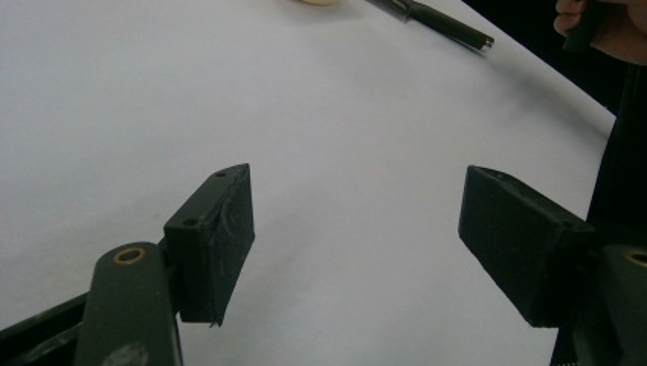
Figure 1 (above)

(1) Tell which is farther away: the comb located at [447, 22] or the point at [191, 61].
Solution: the comb located at [447, 22]
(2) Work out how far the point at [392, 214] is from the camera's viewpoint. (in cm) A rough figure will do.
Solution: roughly 20 centimeters
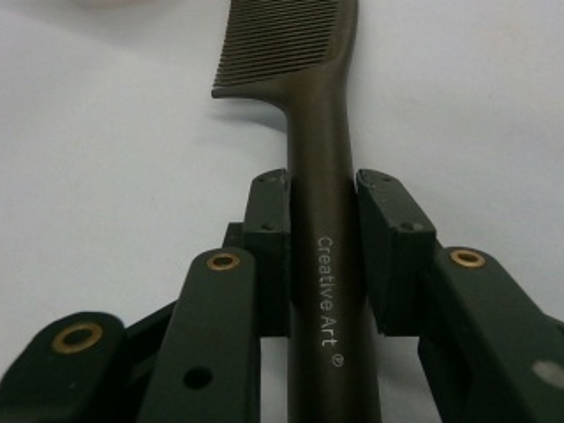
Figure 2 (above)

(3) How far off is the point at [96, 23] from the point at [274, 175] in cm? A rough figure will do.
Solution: roughly 14 centimeters
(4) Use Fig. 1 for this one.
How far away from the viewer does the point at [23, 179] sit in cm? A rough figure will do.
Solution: roughly 13 centimeters
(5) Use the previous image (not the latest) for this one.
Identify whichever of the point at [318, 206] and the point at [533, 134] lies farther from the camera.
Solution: the point at [533, 134]
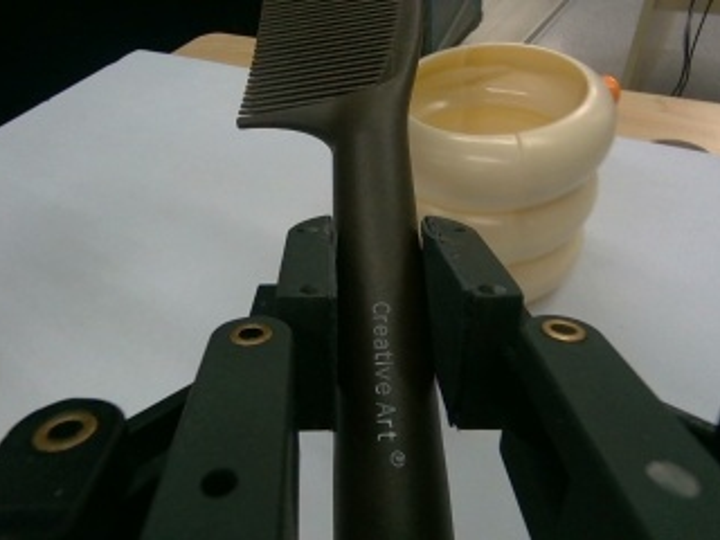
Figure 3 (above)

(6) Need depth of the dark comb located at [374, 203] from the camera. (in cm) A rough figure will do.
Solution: roughly 9 centimeters
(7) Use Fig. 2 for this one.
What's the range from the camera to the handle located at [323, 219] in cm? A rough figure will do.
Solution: roughly 8 centimeters
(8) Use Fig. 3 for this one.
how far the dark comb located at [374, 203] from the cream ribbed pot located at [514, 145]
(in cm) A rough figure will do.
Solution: roughly 11 centimeters
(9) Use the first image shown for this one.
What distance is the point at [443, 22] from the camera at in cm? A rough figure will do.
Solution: roughly 40 centimeters
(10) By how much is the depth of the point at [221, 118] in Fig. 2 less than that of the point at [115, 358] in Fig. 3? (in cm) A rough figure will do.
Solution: 12 centimeters
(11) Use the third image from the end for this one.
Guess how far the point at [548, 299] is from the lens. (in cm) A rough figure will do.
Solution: roughly 7 centimeters
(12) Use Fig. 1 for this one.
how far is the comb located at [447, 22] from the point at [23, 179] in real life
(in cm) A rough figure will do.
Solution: roughly 43 centimeters
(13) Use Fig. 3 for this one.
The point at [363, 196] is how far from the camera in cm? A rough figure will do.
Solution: roughly 9 centimeters
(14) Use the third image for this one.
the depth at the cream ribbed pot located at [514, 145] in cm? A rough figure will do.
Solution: roughly 18 centimeters
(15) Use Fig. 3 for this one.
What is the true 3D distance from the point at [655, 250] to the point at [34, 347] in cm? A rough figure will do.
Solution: roughly 35 centimeters
